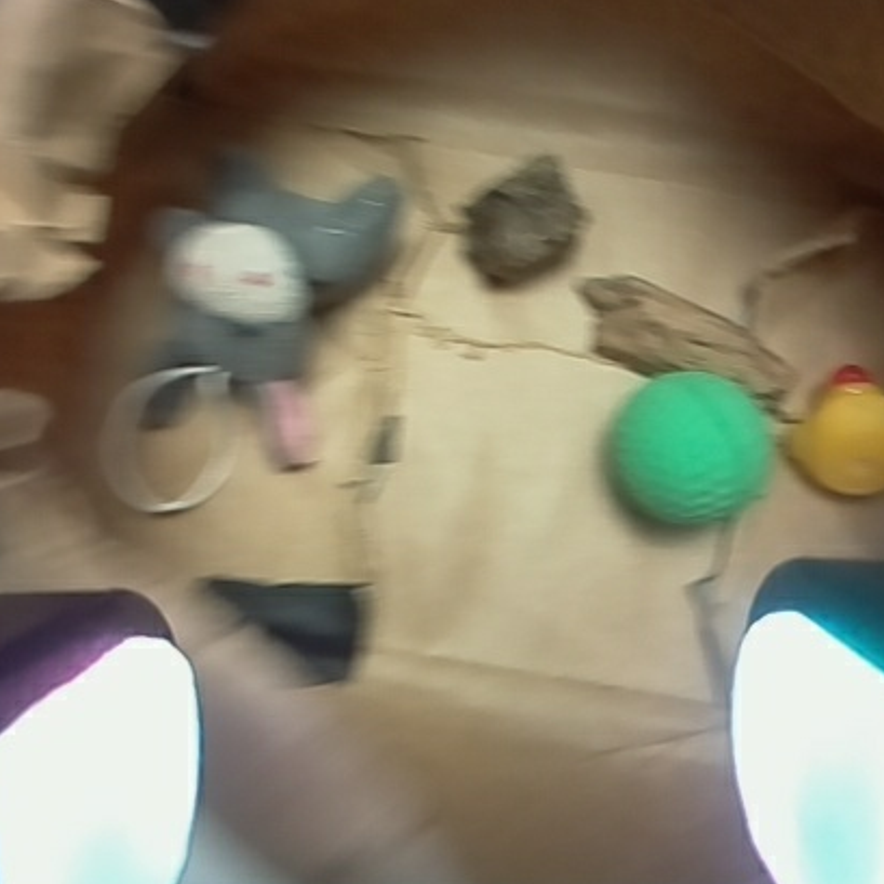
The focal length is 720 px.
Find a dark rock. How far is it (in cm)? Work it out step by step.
Position in the image: (530, 219)
Opposite edges: (467, 254), (573, 196)
Apparent span = √((573 − 467)² + (254 − 196)²) = 121 px
Real span ≈ 3.5 cm
Distance from the camera = focal length × real span / apparent span = 720 × 3.5 / 121 = 20.8 cm
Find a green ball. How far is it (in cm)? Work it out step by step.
Position in the image: (688, 437)
Opposite edges: (610, 448), (772, 448)
Apparent span = 772 − 610 = 162 px
Real span ≈ 4.1 cm
Distance from the camera = focal length × real span / apparent span = 720 × 4.1 / 162 = 18.2 cm
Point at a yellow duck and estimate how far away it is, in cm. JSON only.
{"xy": [861, 442], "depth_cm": 18.4}
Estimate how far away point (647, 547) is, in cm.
20.1
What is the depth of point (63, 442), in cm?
20.1
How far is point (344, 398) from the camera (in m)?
0.210
